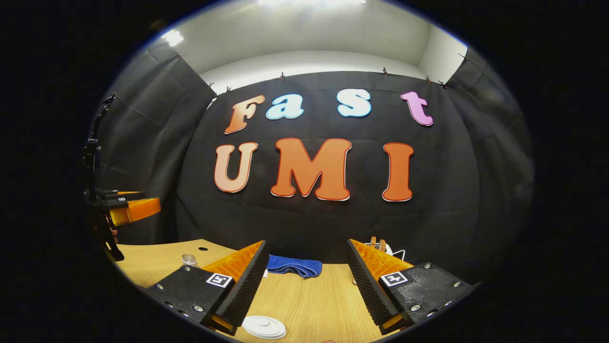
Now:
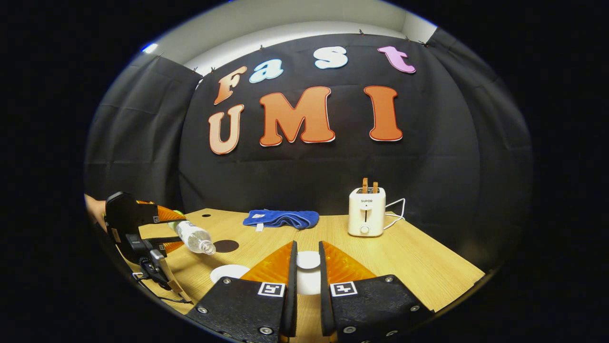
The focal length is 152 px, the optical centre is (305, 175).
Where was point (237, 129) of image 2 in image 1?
[247, 170]
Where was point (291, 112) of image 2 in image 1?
[309, 164]
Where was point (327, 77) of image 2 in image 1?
[348, 128]
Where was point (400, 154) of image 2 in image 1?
[406, 213]
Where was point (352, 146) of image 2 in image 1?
[364, 205]
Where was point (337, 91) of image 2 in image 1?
[357, 145]
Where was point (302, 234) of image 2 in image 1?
[308, 283]
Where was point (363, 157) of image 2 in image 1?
[373, 217]
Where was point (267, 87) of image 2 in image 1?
[285, 128]
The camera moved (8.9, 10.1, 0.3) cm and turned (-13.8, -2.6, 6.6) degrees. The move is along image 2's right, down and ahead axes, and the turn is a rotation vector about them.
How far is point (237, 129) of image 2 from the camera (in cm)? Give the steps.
Match in image 1: (247, 170)
Lens distortion: too large to triangulate
Depth by eye ~ 73.9 cm
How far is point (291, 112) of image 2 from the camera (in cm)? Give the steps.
Match in image 1: (309, 164)
Lens distortion: too large to triangulate
Depth by eye ~ 65.5 cm
